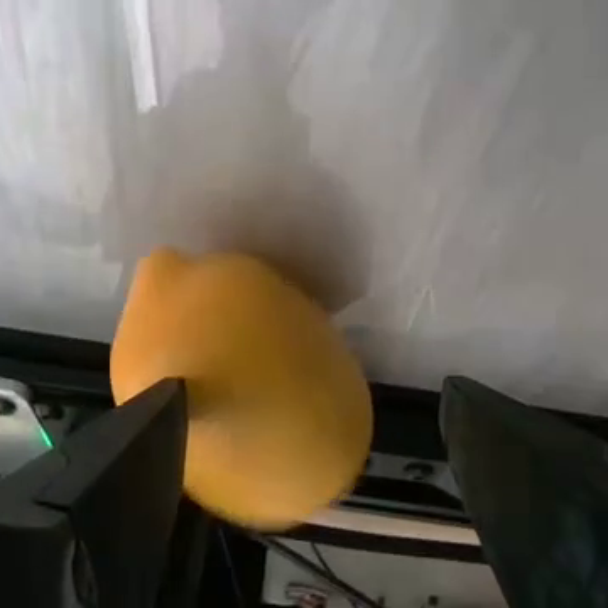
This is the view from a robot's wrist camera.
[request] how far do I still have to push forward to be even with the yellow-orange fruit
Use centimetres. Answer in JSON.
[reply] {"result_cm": 0.6}
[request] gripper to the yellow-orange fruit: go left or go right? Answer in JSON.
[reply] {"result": "left"}
